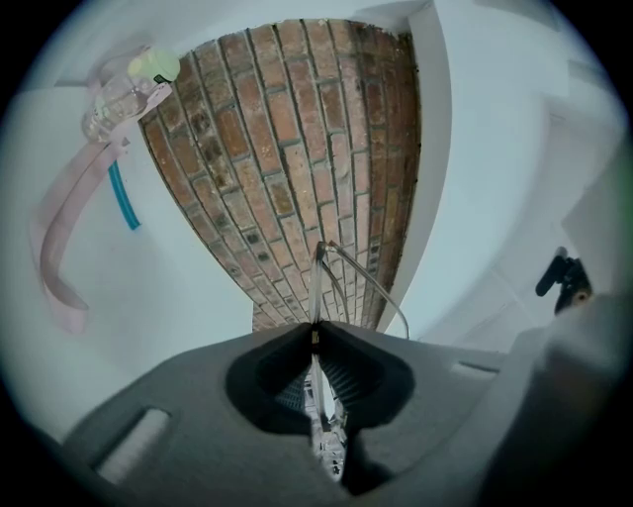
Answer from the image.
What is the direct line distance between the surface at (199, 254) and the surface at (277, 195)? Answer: 27.8 cm.
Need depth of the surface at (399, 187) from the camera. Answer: 43.8 cm.
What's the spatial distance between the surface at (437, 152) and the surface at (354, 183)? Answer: 23.4 cm.
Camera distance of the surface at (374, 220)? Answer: 50.0 cm.
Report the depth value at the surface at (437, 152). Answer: 26.8 cm.
